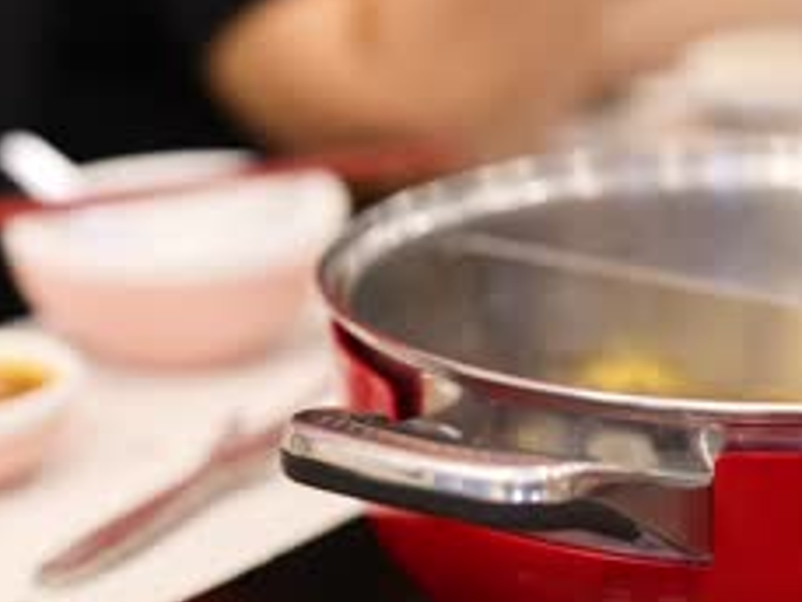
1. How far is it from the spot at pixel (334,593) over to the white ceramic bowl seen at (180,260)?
22.0 cm
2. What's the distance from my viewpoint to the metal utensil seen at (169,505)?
106.4 cm
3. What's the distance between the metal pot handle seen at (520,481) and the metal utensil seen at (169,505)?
24.2 cm
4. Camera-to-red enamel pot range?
87.6 cm
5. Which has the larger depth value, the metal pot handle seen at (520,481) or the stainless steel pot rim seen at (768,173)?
the stainless steel pot rim
